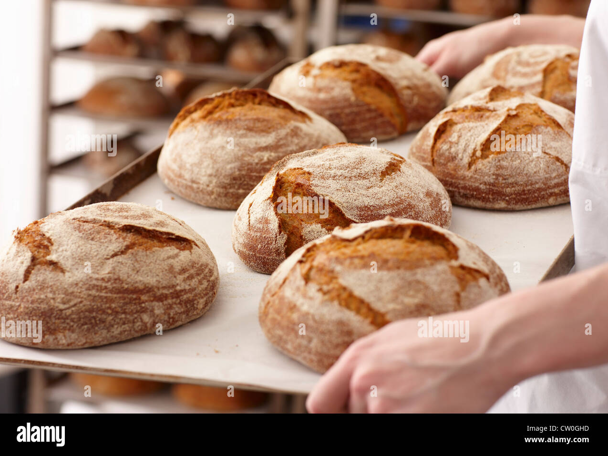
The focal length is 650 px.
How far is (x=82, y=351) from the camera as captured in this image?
107 cm

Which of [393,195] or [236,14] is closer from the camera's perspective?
[393,195]

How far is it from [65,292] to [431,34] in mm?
3144

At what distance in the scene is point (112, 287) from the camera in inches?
42.3

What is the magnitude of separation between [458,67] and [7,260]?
1.71 m

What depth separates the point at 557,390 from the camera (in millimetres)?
1417

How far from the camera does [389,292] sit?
0.97 metres

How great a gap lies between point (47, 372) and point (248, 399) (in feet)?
2.94

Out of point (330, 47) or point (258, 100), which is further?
point (330, 47)

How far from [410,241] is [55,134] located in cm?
446

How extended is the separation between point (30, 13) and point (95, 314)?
3.80m

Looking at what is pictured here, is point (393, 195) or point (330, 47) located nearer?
point (393, 195)

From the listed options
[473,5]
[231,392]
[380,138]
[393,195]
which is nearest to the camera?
[231,392]

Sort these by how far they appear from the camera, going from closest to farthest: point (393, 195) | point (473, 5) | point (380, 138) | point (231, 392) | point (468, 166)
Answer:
point (231, 392), point (393, 195), point (468, 166), point (380, 138), point (473, 5)

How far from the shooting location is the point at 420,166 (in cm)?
149

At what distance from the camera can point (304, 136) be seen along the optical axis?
1.66m

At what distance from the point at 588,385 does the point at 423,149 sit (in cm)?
68

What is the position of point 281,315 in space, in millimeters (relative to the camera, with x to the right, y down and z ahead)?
(-36, 140, 1042)

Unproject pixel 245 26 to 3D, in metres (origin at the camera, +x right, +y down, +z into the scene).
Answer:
(-0.35, -1.22, 3.94)

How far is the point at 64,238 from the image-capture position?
112 cm

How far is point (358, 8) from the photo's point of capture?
11.5 feet

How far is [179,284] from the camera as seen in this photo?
1131 millimetres

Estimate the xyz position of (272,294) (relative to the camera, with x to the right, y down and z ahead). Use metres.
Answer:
(-0.05, 0.11, 1.08)
